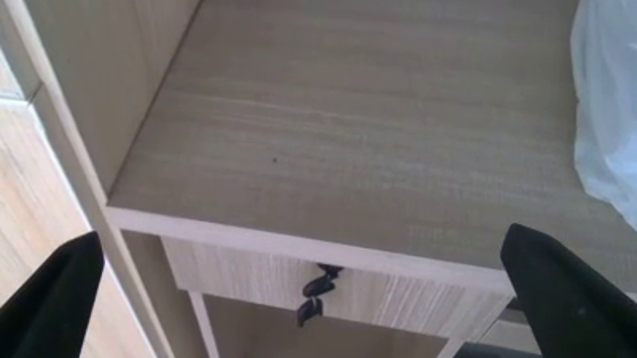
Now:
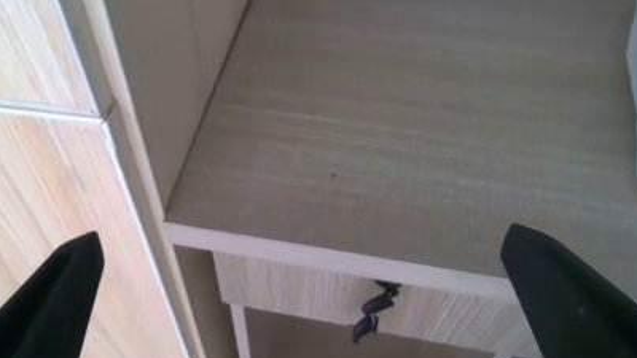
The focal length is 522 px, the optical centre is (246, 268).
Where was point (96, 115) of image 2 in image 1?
[21, 97]
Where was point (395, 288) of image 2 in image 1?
[336, 271]
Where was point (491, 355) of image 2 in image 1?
[444, 340]
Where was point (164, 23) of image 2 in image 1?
[97, 8]
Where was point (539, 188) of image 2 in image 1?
[477, 172]
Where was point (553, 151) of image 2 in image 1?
[494, 136]
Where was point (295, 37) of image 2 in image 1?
[247, 26]
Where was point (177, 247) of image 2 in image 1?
[125, 232]
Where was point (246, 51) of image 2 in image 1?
[197, 40]
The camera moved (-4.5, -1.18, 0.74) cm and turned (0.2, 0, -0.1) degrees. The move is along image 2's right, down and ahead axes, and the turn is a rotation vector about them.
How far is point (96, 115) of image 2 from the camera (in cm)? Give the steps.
In image 1: (21, 97)
Lens distortion: small
Corrected for the turn = (21, 97) rotated by (-0.2, 0, 0.1) degrees = (22, 99)
Parallax in x = 22 - 96 = -74 px
Pixels from centre = 22 - 246 = -224 px
Depth = (focal length · move right - pixels from centre · move ahead) / parallax = (522 · (-4.5) - (-224) · 0.74) / (-74) = (-2349 - (-165.76)) / (-74) = -2183.24 / (-74) = 29.5 cm
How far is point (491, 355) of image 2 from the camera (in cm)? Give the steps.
In image 1: (444, 340)
Lens distortion: small
Corrected for the turn = (444, 340) rotated by (-0.2, 0, 0.1) degrees = (444, 342)
Parallax in x = 444 - 491 = -47 px
Pixels from centre = 444 - 246 = 198 px
Depth = (focal length · move right - pixels from centre · move ahead) / parallax = (522 · (-4.5) - 198 · 0.74) / (-47) = (-2349 - 146.52) / (-47) = -2495.52 / (-47) = 53.1 cm
